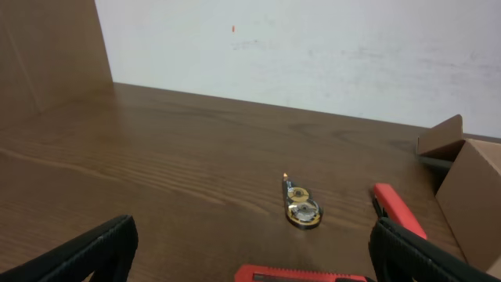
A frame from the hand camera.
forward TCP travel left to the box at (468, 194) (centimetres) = 17.2
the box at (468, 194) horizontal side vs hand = right
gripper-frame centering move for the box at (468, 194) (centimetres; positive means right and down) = (25.9, 11.7)
